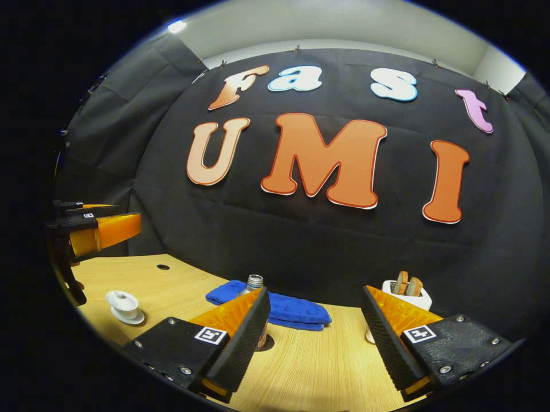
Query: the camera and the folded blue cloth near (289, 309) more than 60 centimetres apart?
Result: Nope.
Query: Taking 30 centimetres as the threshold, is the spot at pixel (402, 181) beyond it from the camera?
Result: Yep.
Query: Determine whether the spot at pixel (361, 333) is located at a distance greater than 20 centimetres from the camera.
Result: Yep.
